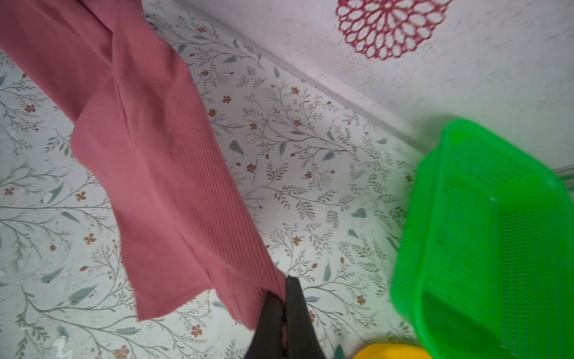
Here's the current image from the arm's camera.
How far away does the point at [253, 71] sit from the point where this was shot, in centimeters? 43.9 centimeters
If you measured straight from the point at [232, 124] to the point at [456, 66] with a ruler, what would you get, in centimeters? 41.5 centimeters
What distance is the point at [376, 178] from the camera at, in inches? 16.3 inches
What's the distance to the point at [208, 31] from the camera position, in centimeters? 44.8 centimeters
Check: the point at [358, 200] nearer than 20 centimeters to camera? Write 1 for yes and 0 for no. 0
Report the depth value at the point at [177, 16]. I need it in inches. 17.5 inches
